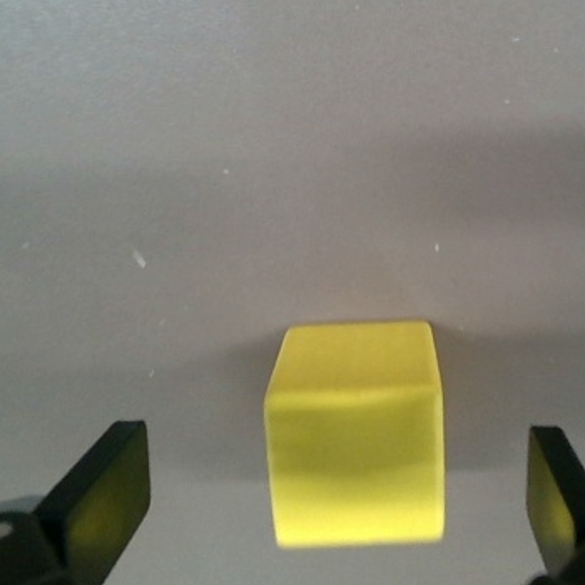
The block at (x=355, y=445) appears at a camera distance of 18.1 cm.
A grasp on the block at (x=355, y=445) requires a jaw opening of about 4.9 cm.
